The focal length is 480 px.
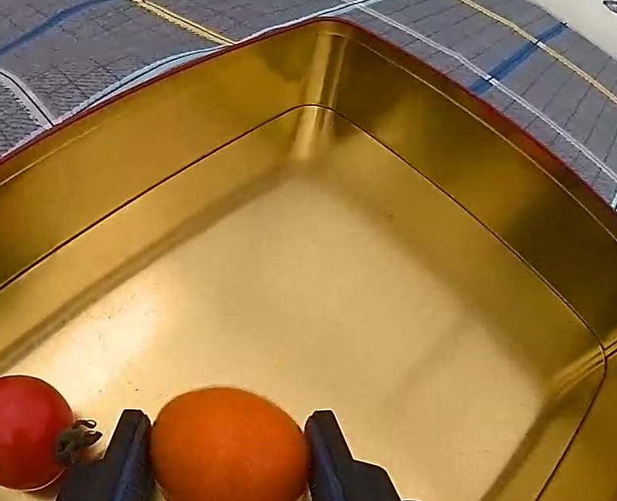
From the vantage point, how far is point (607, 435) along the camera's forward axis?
121 mm

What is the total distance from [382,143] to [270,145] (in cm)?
4.9

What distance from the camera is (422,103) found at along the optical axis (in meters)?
0.180

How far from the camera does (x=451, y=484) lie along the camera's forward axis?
131 millimetres

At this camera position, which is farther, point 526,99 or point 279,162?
point 526,99

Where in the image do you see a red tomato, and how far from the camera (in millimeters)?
[16,431], 93 millimeters

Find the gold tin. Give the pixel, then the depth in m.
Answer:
(387, 145), 0.203 m

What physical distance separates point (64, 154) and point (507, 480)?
172mm

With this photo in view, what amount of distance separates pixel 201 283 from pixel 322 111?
10.0cm

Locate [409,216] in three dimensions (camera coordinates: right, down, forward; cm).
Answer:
(4.0, -1.4, 18.8)

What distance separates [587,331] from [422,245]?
0.079 m

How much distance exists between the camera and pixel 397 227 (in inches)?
7.21

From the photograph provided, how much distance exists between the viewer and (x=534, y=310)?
172 millimetres

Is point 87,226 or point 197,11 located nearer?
point 87,226

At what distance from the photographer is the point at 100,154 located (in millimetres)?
141

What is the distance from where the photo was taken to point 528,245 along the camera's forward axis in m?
0.178

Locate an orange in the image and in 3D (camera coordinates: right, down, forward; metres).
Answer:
[226,460], at (-0.016, 0.043, 0.092)

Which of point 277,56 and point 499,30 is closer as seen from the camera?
point 277,56

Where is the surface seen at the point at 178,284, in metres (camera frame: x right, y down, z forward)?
(-0.043, 0.011, 0.154)

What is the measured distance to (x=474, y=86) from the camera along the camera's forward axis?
26.1 centimetres
